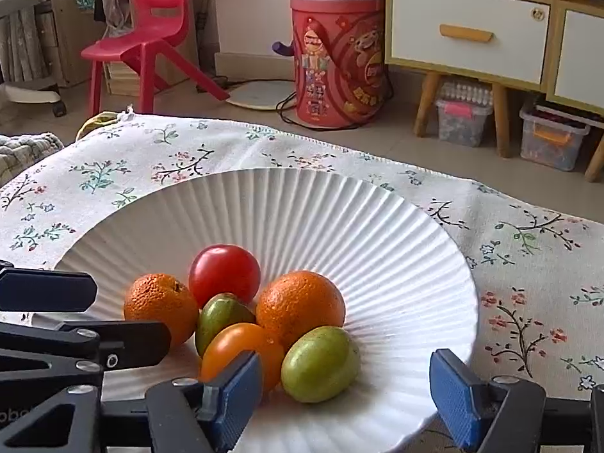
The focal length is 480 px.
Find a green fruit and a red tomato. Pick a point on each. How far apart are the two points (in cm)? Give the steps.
Green fruit: at (322, 363), depth ≈ 17.8 cm
Red tomato: at (222, 268), depth ≈ 23.1 cm
Difference in the image plane ≈ 6.2 cm
Depth difference = 23.1 − 17.8 = 5.3 cm
Straight-line distance = √(difference in the image plane² + depth difference²) = √(6.2² + 5.3²) = 8.2 cm
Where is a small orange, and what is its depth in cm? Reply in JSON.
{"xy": [155, 297], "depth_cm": 20.2}
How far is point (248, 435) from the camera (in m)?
0.170
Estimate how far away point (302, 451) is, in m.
0.156
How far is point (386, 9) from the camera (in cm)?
100.1
